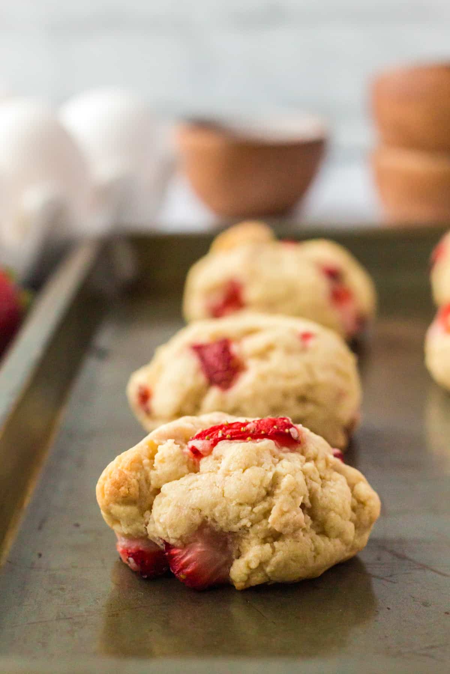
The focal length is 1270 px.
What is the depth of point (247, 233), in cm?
41.3
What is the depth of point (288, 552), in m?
0.280
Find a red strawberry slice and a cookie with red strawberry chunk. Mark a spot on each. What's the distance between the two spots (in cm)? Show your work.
Red strawberry slice: at (248, 434), depth: about 28.9 cm
Cookie with red strawberry chunk: at (236, 501), depth: about 28.1 cm
Gap in the image plane: about 1.5 cm
Depth gap = 28.9 - 28.1 = 0.8 cm
Straight-line distance = sqrt(gap in the image plane^2 + depth gap^2) = sqrt(1.5^2 + 0.8^2) = 1.7 cm
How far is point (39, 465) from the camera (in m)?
0.330
